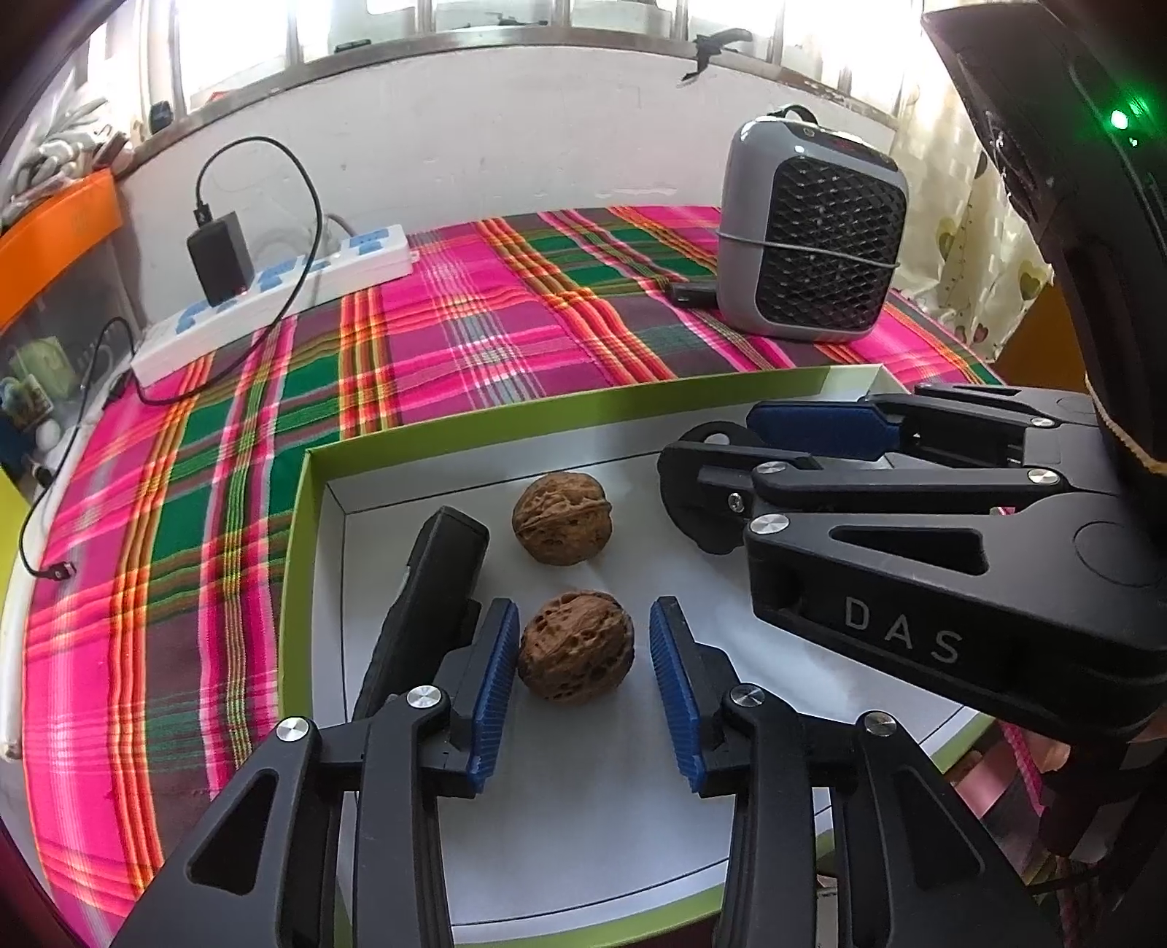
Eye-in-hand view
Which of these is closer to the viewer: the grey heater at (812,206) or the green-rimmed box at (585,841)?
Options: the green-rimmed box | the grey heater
the green-rimmed box
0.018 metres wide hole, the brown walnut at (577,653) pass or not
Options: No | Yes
No
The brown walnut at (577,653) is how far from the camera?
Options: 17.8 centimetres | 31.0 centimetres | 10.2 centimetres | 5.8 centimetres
10.2 centimetres
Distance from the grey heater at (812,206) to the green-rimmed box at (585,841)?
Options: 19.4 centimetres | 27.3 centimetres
27.3 centimetres
